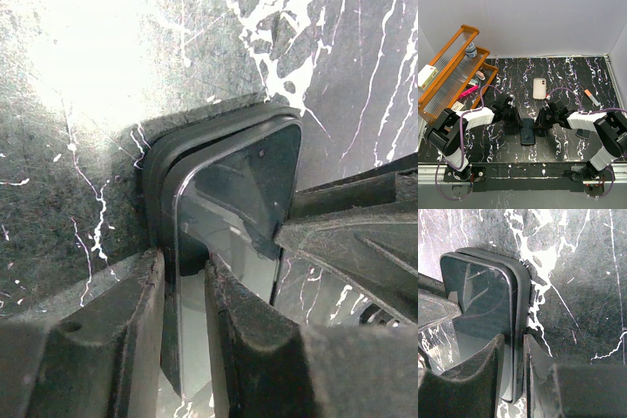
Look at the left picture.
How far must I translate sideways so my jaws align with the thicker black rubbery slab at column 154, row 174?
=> Left 1.0 cm
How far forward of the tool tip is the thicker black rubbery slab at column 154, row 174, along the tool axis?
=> 1.2 cm
